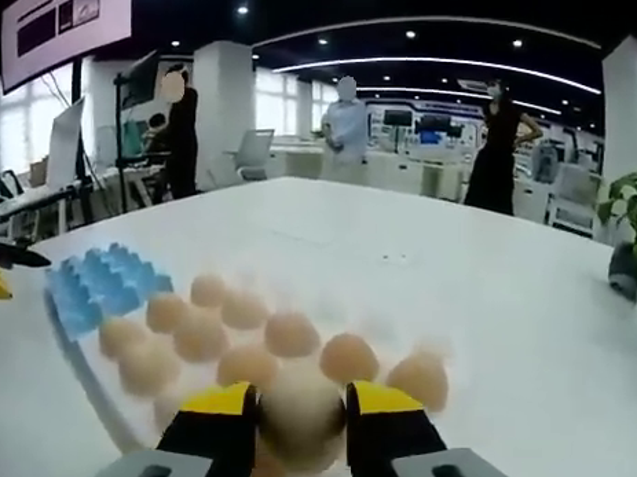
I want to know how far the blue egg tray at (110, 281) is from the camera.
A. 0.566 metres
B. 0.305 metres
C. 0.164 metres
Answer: B
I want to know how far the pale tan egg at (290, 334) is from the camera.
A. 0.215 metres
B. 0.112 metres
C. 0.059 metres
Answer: A
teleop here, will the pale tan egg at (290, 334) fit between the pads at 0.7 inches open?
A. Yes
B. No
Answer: B
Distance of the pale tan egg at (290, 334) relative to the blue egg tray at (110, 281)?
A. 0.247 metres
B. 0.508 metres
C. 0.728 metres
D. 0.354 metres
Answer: A
